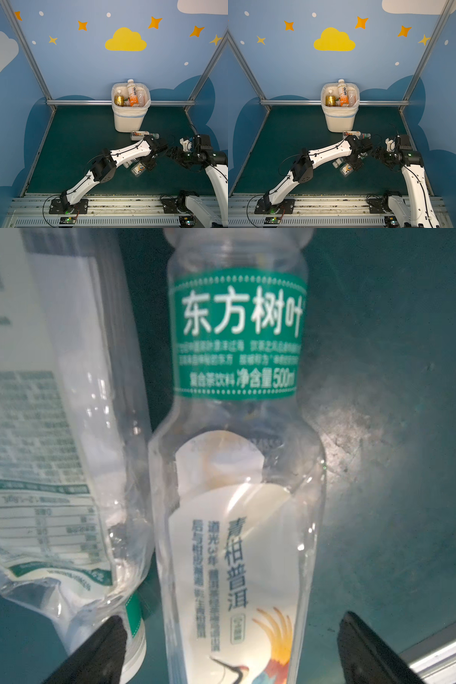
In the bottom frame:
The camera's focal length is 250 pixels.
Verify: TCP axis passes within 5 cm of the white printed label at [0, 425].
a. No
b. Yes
a.
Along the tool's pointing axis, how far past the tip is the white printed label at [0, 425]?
0.7 cm
